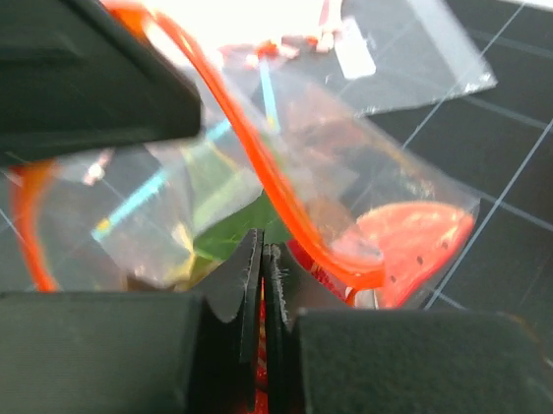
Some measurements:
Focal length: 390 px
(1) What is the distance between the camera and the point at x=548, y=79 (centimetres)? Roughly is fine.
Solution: 42
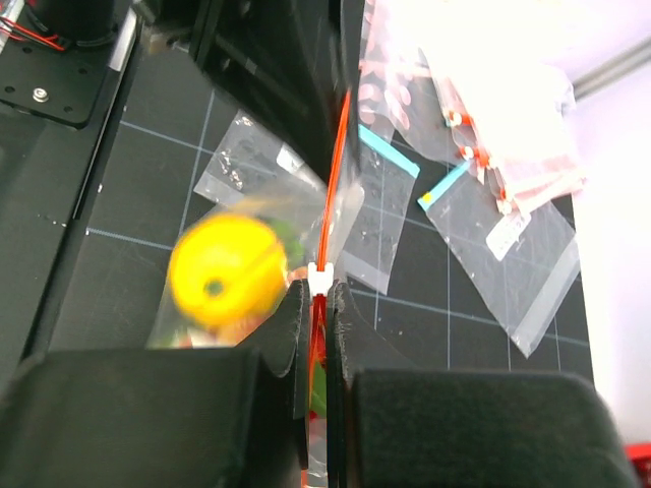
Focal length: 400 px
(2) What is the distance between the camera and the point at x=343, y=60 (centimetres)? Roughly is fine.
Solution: 15
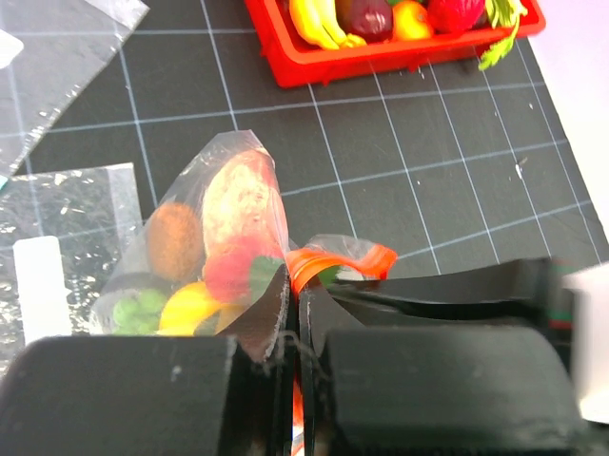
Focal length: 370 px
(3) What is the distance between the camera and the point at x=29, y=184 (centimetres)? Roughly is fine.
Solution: 35
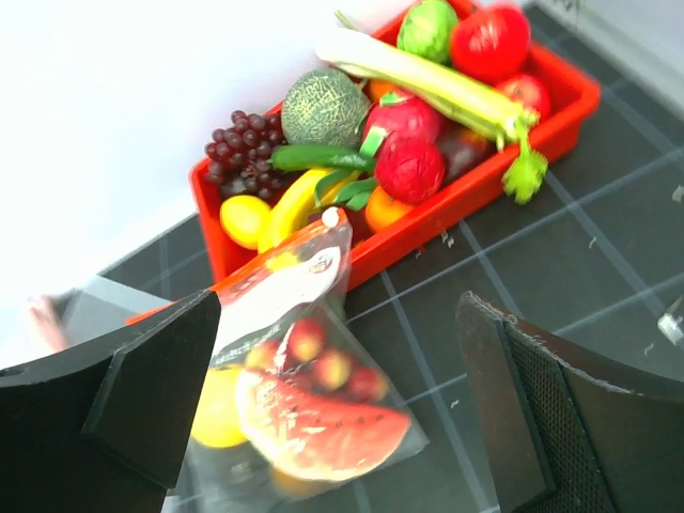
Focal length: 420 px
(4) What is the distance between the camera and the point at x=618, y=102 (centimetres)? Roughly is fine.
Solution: 46
